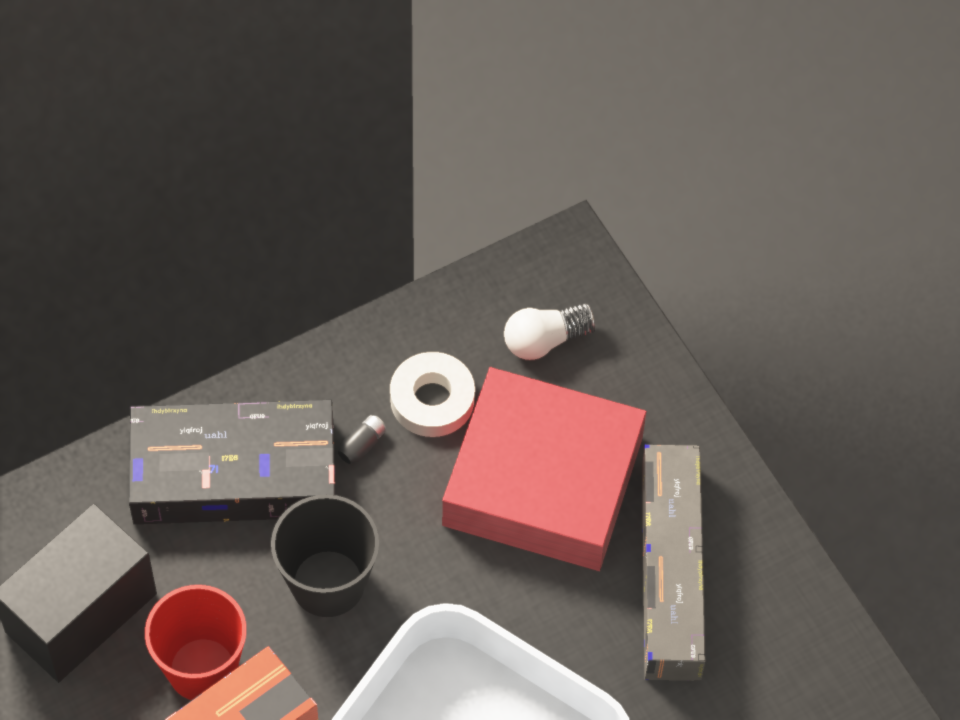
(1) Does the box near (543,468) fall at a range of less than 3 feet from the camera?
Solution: No
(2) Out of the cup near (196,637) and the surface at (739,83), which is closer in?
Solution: It's the cup near (196,637).
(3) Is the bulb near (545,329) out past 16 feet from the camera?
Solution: No
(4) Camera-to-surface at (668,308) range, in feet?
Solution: The depth is 10.7 feet.
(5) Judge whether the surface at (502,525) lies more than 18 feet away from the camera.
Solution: No
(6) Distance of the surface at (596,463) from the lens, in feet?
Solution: Close to 7.3 feet.
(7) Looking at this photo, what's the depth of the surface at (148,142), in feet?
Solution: Roughly 8.6 feet.
